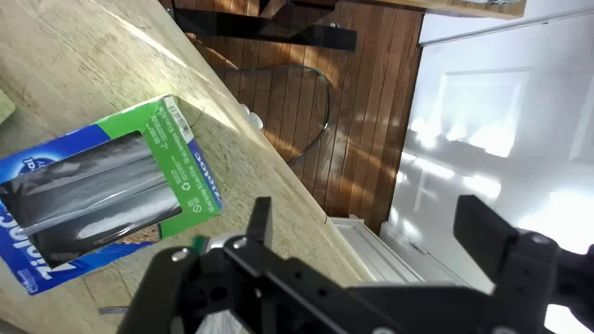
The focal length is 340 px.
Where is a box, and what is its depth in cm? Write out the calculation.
Position in the image: (35, 196)
Edge pixels: (71, 132), (124, 255)
Size in pixels = sqrt((124 - 71)**2 + (255 - 132)**2) = 134 px
Real size ~ 12.6 cm
Depth = focal length * real size / size in pixels = 340 * 12.6 / 134 = 32.0 cm
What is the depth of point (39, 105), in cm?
36.0
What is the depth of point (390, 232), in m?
1.57
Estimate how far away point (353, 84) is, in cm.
139.1
